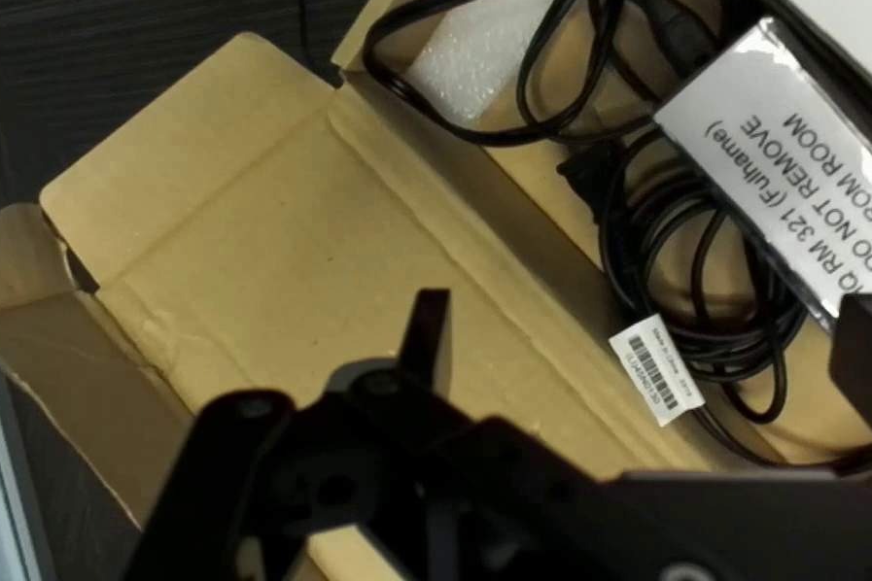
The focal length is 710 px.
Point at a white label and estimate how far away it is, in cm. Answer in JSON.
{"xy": [643, 346], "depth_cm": 22.9}
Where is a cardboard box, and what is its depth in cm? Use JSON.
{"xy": [211, 268], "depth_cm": 27.3}
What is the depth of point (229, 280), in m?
0.272
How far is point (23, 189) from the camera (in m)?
1.702
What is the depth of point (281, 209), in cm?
27.1
